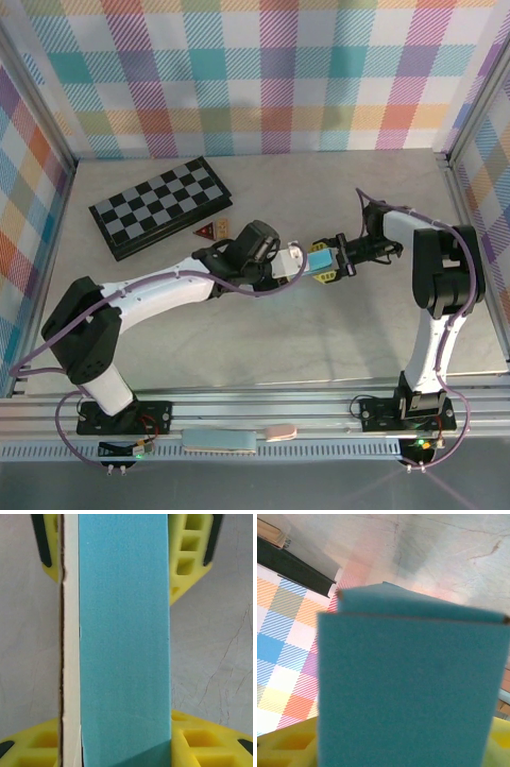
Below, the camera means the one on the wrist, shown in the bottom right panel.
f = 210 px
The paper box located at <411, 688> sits 5.1 centimetres from the gripper's fingertips.
